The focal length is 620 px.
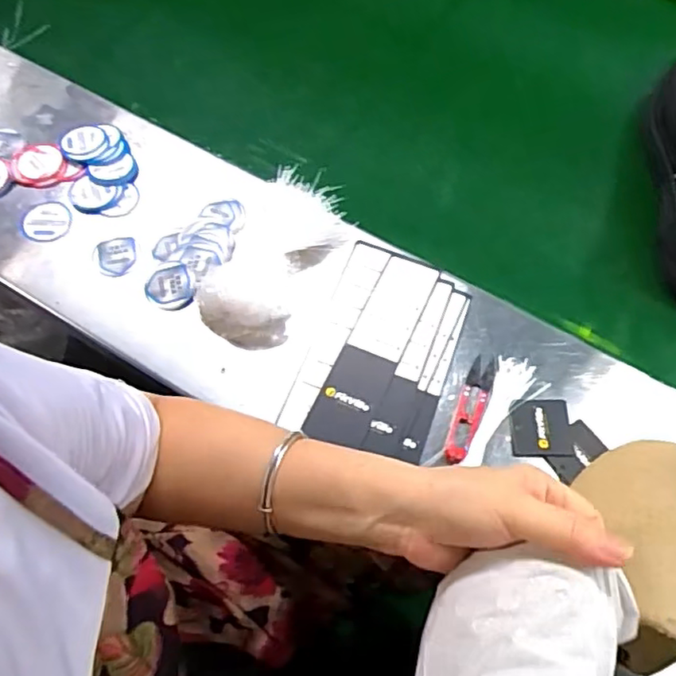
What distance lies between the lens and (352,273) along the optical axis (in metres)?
0.59

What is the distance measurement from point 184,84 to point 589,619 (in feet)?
2.28

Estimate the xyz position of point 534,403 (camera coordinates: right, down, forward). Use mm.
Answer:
(171, 57, 538)

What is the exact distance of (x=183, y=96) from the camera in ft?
2.42

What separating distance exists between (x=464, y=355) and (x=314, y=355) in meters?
0.14

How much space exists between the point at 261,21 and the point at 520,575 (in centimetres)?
71.9

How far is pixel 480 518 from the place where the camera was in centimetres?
32.6

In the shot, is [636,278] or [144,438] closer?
[144,438]

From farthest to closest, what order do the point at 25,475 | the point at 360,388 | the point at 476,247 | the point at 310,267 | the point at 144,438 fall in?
the point at 476,247 → the point at 310,267 → the point at 360,388 → the point at 144,438 → the point at 25,475

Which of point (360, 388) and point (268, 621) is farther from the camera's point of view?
point (268, 621)

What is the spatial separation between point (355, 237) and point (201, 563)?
1.128ft

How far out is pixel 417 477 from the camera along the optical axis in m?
0.35

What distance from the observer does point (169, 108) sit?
73.2 cm

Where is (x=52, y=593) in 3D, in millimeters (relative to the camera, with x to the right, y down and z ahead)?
(-131, 118, 285)

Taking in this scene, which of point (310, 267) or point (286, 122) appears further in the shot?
point (286, 122)

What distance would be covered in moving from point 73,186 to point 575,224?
52.3cm

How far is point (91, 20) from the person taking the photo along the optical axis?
30.68 inches

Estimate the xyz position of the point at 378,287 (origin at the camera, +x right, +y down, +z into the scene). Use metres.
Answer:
(0.038, -0.048, 0.586)

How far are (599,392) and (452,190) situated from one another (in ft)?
0.89

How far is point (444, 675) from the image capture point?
0.31 m

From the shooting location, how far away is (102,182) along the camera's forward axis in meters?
0.64

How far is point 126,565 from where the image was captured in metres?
0.32

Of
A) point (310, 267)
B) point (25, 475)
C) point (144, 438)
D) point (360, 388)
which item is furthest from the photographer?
point (310, 267)
